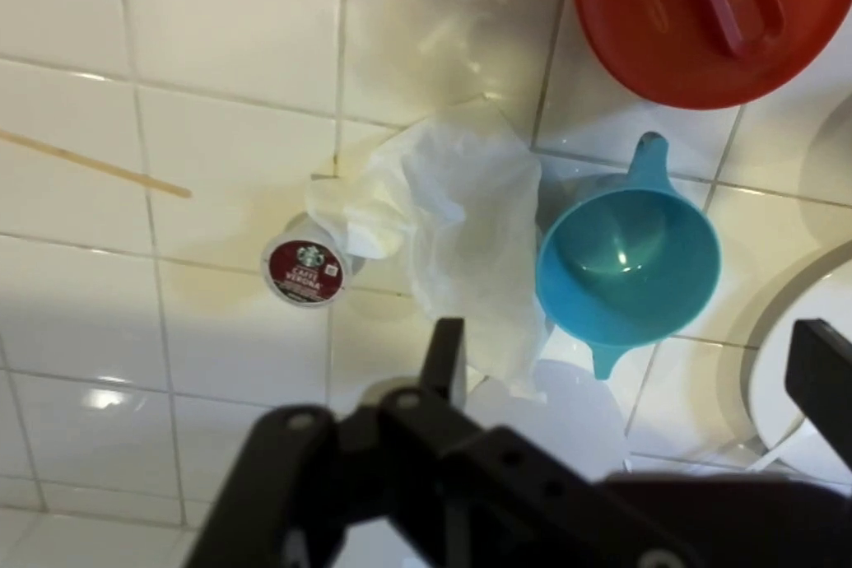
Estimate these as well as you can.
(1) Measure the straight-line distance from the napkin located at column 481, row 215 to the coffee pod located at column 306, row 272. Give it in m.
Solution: about 0.107 m
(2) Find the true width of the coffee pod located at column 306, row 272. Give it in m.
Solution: about 0.046 m
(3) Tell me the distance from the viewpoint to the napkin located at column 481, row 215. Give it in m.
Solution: about 0.371 m
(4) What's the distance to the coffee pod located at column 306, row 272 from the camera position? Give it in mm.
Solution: about 336 mm
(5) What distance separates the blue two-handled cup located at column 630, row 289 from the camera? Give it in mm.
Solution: about 372 mm
